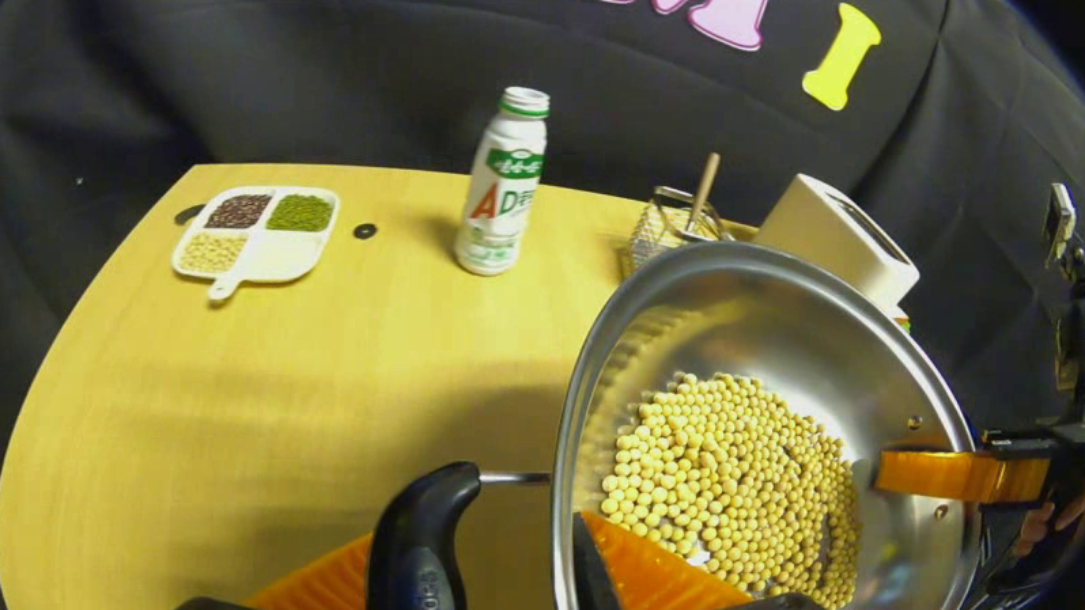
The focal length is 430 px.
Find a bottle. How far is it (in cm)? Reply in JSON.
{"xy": [511, 146], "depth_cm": 32.0}
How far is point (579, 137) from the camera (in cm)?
60.7
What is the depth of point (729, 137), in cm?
61.8
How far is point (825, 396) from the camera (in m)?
0.221
